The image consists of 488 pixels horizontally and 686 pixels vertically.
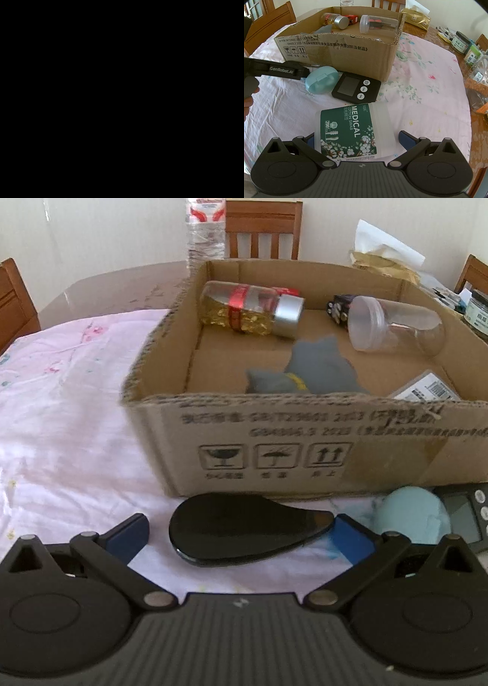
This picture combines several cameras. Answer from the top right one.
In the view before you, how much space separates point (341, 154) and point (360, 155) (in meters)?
0.019

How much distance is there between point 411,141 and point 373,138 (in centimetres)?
3.9

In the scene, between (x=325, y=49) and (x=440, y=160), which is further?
(x=325, y=49)

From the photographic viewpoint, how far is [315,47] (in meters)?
0.160

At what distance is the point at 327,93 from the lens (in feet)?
0.586

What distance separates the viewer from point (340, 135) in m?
0.112

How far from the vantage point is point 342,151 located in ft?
0.344

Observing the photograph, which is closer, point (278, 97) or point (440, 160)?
point (440, 160)

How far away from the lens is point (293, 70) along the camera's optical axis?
12.5 cm

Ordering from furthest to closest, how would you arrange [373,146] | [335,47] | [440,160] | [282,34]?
[282,34] → [335,47] → [373,146] → [440,160]

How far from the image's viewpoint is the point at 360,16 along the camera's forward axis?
0.286 meters

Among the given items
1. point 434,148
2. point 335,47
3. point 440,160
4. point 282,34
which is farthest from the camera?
point 282,34

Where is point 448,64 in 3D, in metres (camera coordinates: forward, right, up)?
(0.234, 0.239, 0.110)

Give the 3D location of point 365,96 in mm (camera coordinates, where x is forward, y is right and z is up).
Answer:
(168, 4, 12)

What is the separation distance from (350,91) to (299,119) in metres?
0.092

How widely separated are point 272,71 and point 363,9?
1.060ft

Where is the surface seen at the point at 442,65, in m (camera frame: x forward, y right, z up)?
(0.229, 0.211, 0.102)

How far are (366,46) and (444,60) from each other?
0.843 ft

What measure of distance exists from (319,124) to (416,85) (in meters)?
0.174

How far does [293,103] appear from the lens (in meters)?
0.169

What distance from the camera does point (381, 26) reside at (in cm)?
22.0

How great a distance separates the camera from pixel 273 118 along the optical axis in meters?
0.154

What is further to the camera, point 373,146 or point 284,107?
point 284,107
